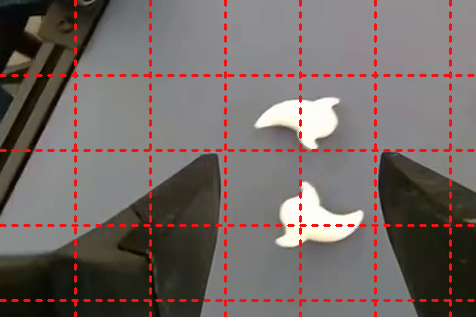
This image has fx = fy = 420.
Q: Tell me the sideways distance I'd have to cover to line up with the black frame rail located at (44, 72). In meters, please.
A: 0.114 m left
